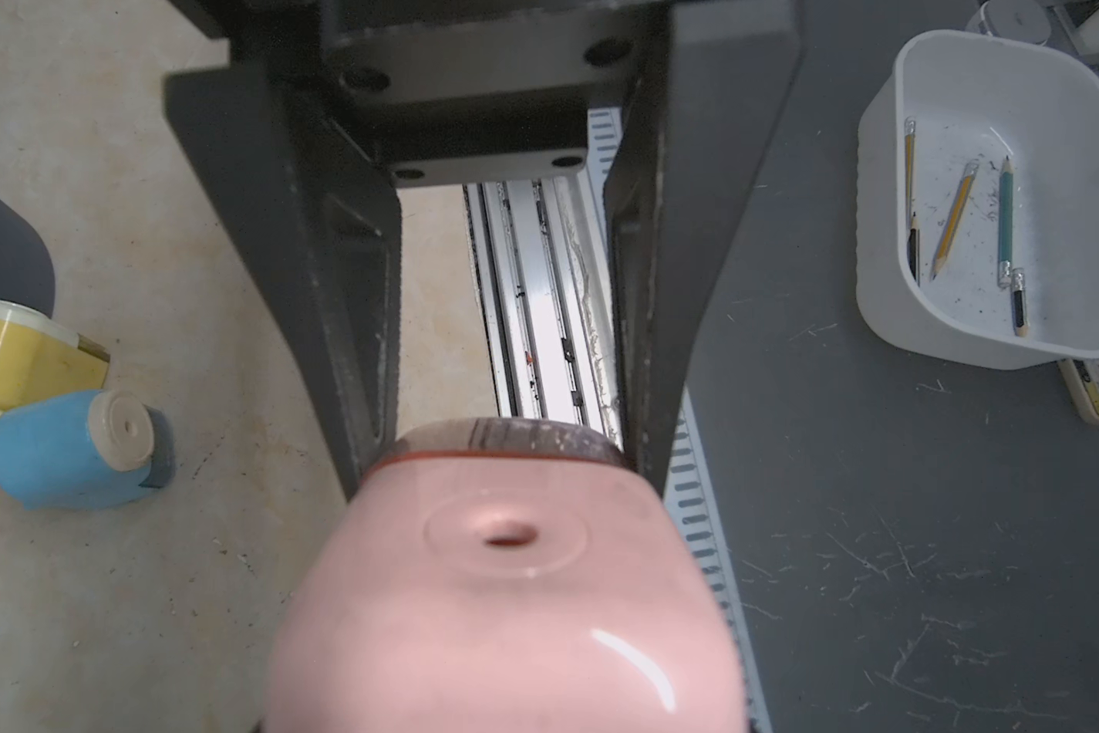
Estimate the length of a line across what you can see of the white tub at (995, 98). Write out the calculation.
True size ≈ 24.9 cm
Edge pixels: (1001, 38), (1001, 368)
Size in pixels = 368 - 38 = 330 px
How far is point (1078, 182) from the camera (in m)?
0.410
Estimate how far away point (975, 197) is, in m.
0.441
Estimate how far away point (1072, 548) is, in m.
0.360
